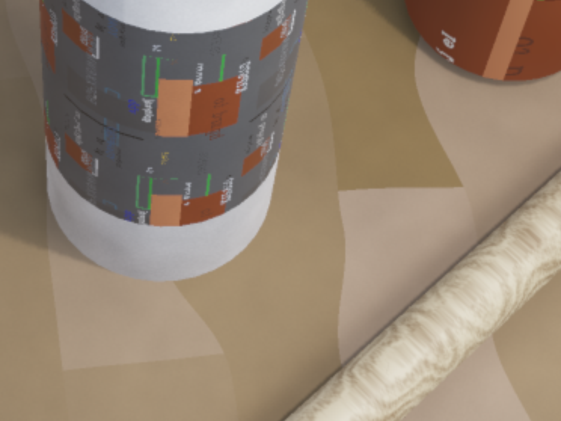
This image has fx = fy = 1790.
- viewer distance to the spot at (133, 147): 51.7 cm
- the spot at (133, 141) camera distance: 51.4 cm
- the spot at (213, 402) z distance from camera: 57.7 cm
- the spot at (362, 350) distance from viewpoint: 56.9 cm
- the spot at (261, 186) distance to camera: 57.2 cm
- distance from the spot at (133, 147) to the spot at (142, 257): 7.0 cm
